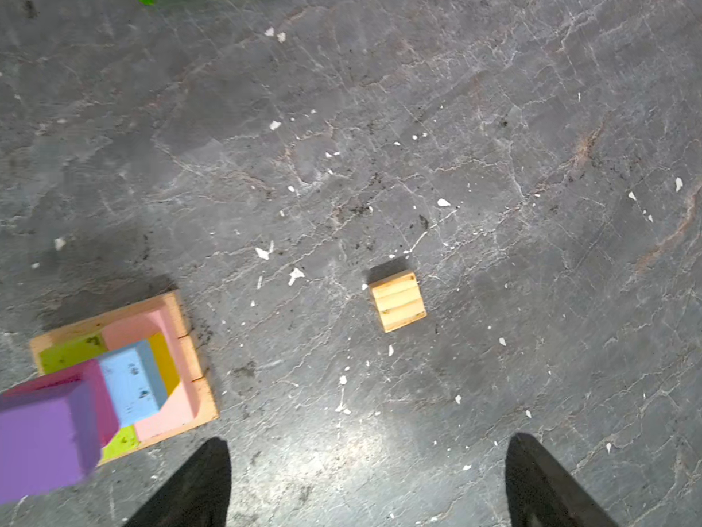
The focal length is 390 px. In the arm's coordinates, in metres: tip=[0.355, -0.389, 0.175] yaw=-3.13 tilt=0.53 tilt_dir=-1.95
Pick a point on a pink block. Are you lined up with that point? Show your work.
Pink block: at (119, 330)
Where the gripper would land: (311, 331)
Offset right in the image ≈ -0.102 m
Offset up in the image ≈ 0.010 m
Image right, in the arm's axes = (cos(yaw), sin(yaw)) = (cos(-3.13), sin(-3.13)) = (-1.000, -0.012)
Image up, in the arm's axes = (-sin(yaw), cos(yaw)) = (0.012, -1.000)
Move = offset right · image right + offset up · image up = -0.102 · (-1.000, -0.012) + 0.010 · (0.012, -1.000) = (0.102, -0.009) m
New position = tip + move = (0.355, -0.389) + (0.102, -0.009) = (0.457, -0.398) m
Distance to move = √(0.102² + (-0.009)²) = 0.102 m
Lined up (within 0.02 m)? 0.102 ≥ 0.02, so no
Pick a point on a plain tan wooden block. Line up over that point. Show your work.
Plain tan wooden block: at (395, 292)
Where the gripper would land: (311, 331)
Offset right in the image ≈ 0.052 m
Offset up in the image ≈ 0.023 m
Image right, in the arm's axes = (cos(yaw), sin(yaw)) = (cos(-3.13), sin(-3.13)) = (-1.000, -0.012)
Image up, in the arm's axes = (-sin(yaw), cos(yaw)) = (0.012, -1.000)
Move = offset right · image right + offset up · image up = 0.052 · (-1.000, -0.012) + 0.023 · (0.012, -1.000) = (-0.052, -0.024) m
New position = tip + move = (0.355, -0.389) + (-0.052, -0.024) = (0.303, -0.413) m
Distance to move = √((-0.052)² + (-0.024)²) = 0.057 m
Lined up before moving (within 0.02 m)? 0.057 ≥ 0.02, so no
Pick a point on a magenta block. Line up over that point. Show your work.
Magenta block: at (85, 371)
Where the gripper would land: (311, 331)
Offset right in the image ≈ -0.094 m
Offset up in the image ≈ 0.006 m, ignoring height (the point only appears below the landing spot because of the viewpoint)
Image right, in the arm's axes = (cos(yaw), sin(yaw)) = (cos(-3.13), sin(-3.13)) = (-1.000, -0.012)
Image up, in the arm's axes = (-sin(yaw), cos(yaw)) = (0.012, -1.000)
Move = offset right · image right + offset up · image up = -0.094 · (-1.000, -0.012) + 0.006 · (0.012, -1.000) = (0.094, -0.005) m
New position = tip + move = (0.355, -0.389) + (0.094, -0.005) = (0.449, -0.394) m
Distance to move = √(0.094² + (-0.005)²) = 0.094 m
Lined up before moving (within 0.02 m)? 0.094 ≥ 0.02, so no
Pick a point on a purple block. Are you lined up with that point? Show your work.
Purple block: at (31, 436)
Where the gripper would land: (311, 331)
Offset right in the image ≈ -0.101 m
Offset up in the image ≈ -0.009 m
Image right, in the arm's axes = (cos(yaw), sin(yaw)) = (cos(-3.13), sin(-3.13)) = (-1.000, -0.012)
Image up, in the arm's axes = (-sin(yaw), cos(yaw)) = (0.012, -1.000)
Move = offset right · image right + offset up · image up = -0.101 · (-1.000, -0.012) + (-0.009) · (0.012, -1.000) = (0.101, 0.010) m
New position = tip + move = (0.355, -0.389) + (0.101, 0.010) = (0.456, -0.379) m
Distance to move = √(0.101² + 0.010²) = 0.101 m
Lined up (within 0.02 m)? 0.101 ≥ 0.02, so no
